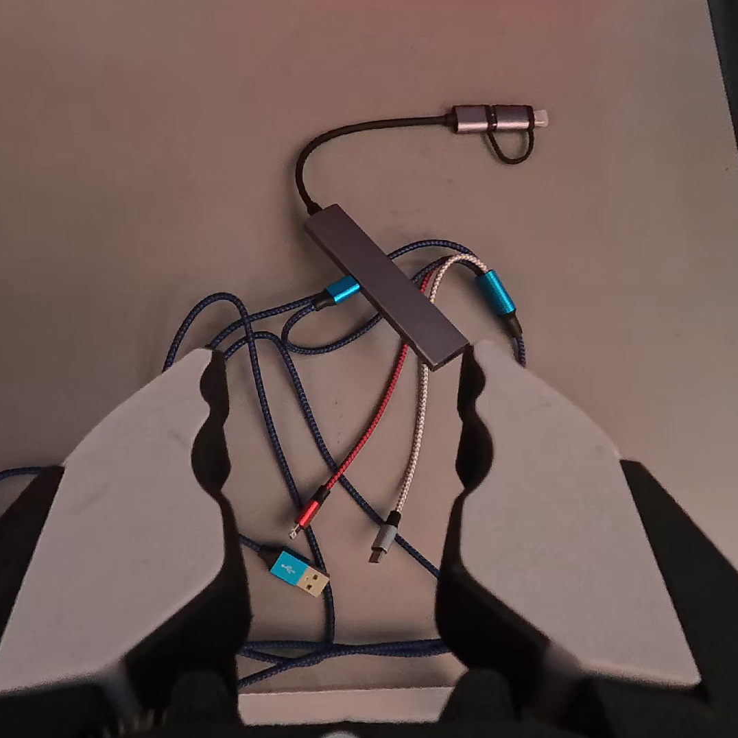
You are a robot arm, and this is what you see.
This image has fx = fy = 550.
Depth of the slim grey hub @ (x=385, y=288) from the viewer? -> about 266 mm
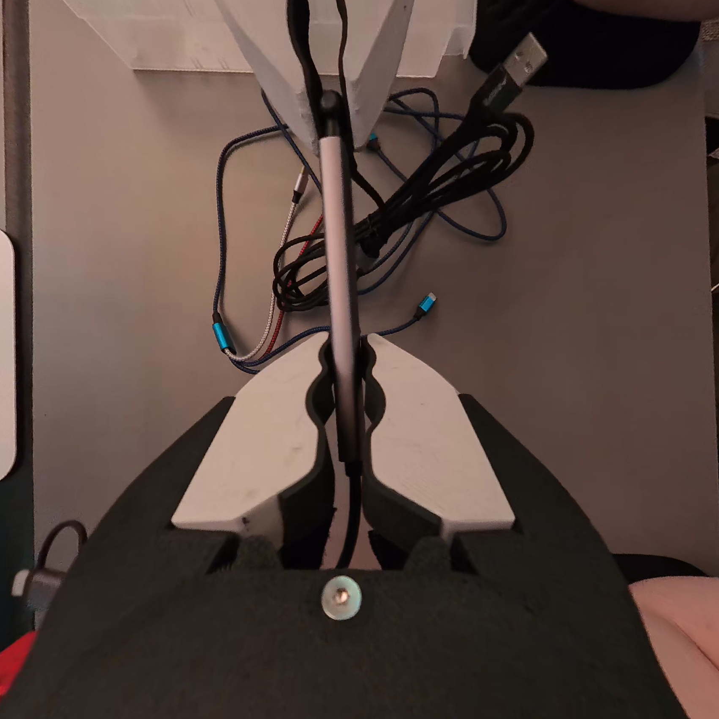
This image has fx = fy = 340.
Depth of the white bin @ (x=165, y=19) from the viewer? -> about 243 mm
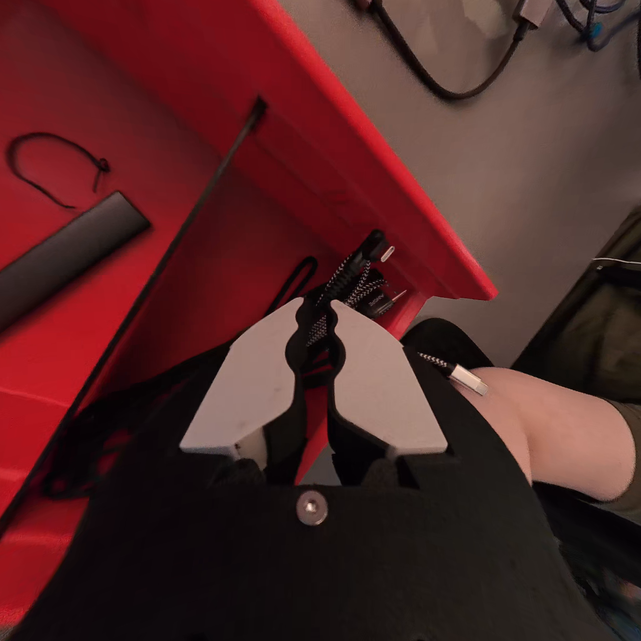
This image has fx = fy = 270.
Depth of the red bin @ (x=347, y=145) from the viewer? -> about 95 mm
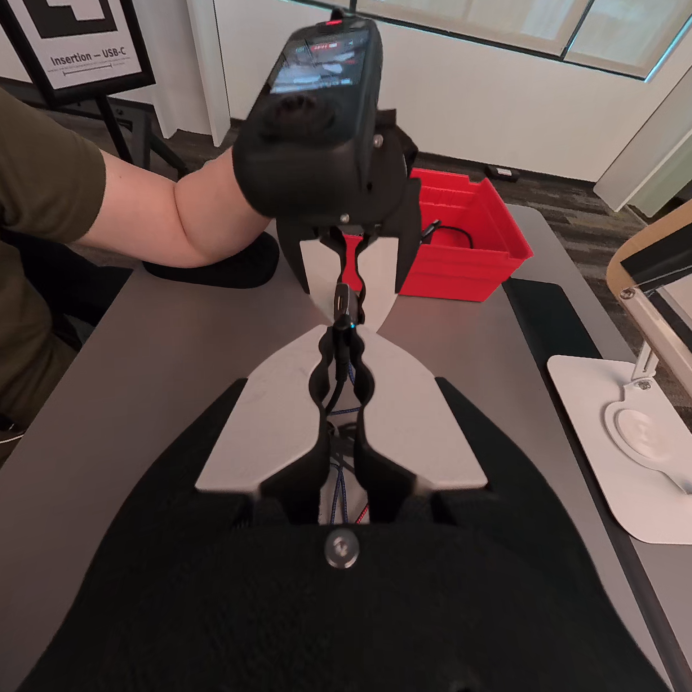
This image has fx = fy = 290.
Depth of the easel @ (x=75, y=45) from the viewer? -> about 549 mm
